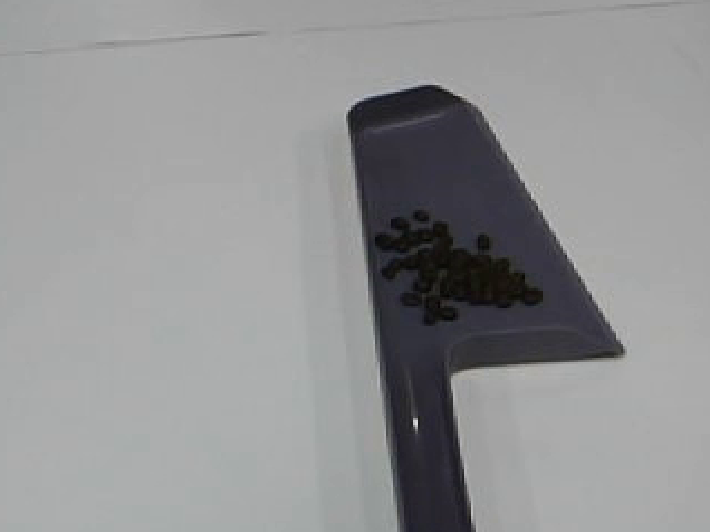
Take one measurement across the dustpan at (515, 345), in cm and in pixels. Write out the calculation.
Physical span ≈ 11.1 cm
Edge pixels: (379, 363), (611, 333)
Span in the image = √((611 - 379)² + (363 - 333)²) = 234 px
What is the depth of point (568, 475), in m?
0.460
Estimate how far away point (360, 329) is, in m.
0.516
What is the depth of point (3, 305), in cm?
51.9
